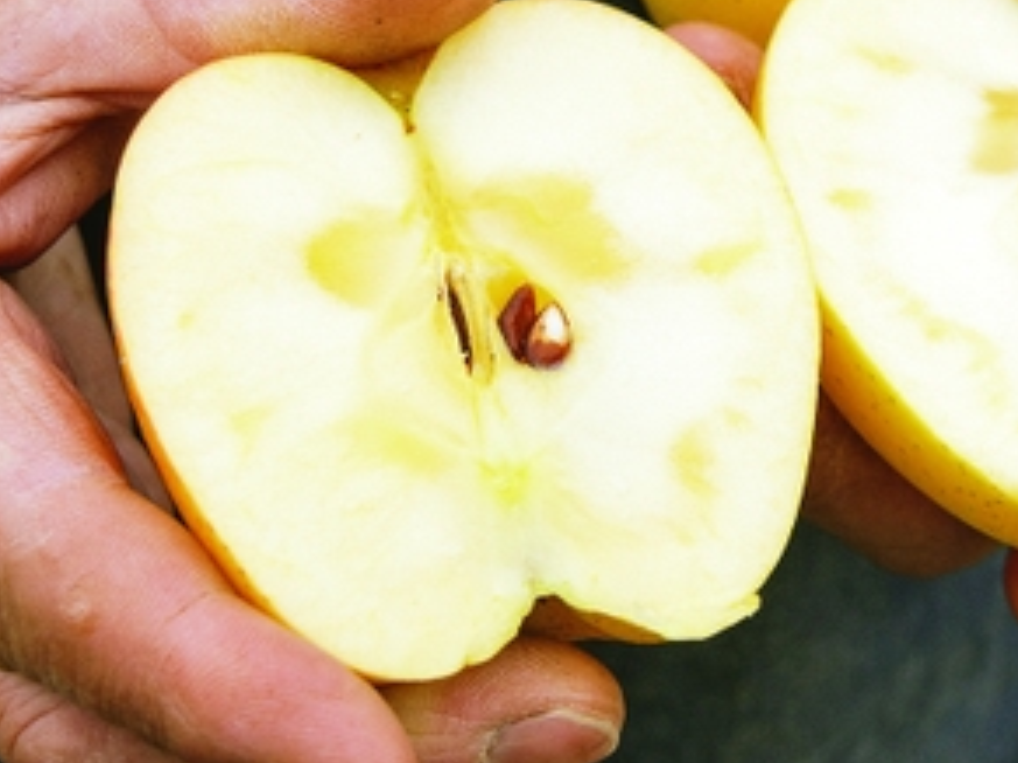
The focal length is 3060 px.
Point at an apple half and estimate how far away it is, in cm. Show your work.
Position in the image: (474, 337)
Edges: (110, 253), (809, 414)
Span in pixels = sqrt((809 - 110)^2 + (414 - 253)^2) = 717 px
Physical span: about 8.1 cm
Depth = focal length * physical span / span in pixels = 3060 * 8.1 / 717 = 34.6 cm
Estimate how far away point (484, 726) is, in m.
0.328
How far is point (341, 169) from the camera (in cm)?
35.0
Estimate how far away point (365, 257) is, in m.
0.354
